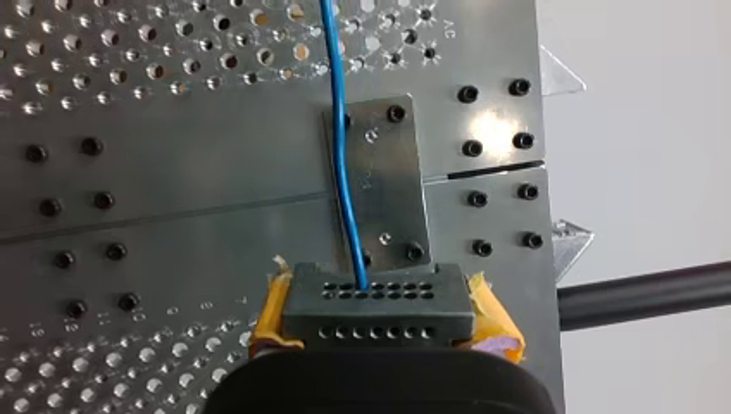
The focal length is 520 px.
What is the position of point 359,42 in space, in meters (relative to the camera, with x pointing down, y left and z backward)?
(-0.099, 0.005, -0.287)

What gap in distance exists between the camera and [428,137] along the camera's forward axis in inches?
11.77

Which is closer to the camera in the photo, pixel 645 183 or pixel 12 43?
pixel 12 43

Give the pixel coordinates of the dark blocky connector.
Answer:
(380, 304)

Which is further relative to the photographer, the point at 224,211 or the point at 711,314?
the point at 711,314

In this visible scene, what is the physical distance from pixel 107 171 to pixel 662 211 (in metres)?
0.352

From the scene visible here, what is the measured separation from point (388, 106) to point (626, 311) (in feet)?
0.717

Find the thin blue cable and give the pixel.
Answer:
(345, 173)

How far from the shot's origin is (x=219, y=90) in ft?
0.942

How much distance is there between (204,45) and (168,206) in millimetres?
91

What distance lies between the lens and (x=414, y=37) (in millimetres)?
288

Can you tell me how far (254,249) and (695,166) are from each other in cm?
29.3

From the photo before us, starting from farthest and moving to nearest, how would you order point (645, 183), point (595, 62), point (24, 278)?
point (645, 183)
point (595, 62)
point (24, 278)

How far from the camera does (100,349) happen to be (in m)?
0.311

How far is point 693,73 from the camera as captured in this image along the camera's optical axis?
331 mm

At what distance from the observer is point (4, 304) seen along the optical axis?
0.992 feet

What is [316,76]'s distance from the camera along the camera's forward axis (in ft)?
0.947

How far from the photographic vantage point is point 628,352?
1.189 ft

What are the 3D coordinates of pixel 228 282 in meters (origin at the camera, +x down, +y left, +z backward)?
(0.036, 0.083, -0.308)
